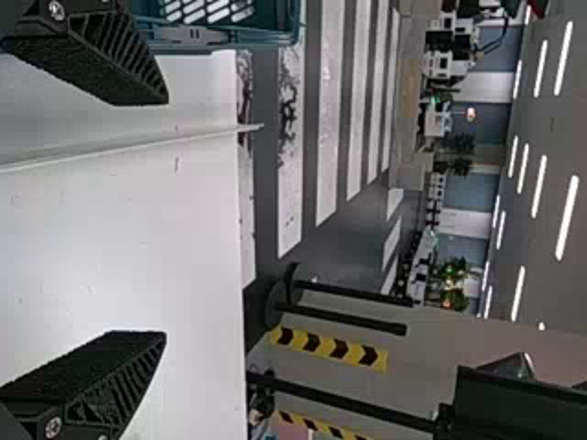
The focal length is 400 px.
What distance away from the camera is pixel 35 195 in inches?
12.92

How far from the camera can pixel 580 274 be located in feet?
15.337

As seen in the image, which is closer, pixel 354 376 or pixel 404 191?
pixel 354 376

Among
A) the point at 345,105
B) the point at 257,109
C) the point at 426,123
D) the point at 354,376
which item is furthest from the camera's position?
the point at 426,123

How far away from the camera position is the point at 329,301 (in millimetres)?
3195

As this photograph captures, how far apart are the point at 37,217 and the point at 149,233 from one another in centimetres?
13.0

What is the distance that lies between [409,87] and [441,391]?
5612 millimetres

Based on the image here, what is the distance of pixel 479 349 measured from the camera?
2.530 metres

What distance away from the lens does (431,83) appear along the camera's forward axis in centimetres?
914.3

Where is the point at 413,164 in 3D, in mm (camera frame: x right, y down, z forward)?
(2129, -989, 6918)

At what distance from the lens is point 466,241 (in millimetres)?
13860

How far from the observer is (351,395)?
8.442ft

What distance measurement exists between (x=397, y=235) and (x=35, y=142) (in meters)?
8.594

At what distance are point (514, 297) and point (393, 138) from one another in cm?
468.6

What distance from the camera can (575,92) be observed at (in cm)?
595.4

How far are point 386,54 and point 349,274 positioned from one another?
2840mm

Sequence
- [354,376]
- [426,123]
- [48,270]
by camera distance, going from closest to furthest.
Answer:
1. [48,270]
2. [354,376]
3. [426,123]

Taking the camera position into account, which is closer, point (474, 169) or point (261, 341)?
point (261, 341)

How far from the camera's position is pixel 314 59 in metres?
2.841

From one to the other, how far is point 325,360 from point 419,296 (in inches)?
289.62

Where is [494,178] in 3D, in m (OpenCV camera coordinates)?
(6.905, -1.418, 13.246)

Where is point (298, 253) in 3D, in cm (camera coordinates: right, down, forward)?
(4.0, 25.9, 304.6)

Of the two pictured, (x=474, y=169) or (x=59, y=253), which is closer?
(x=59, y=253)
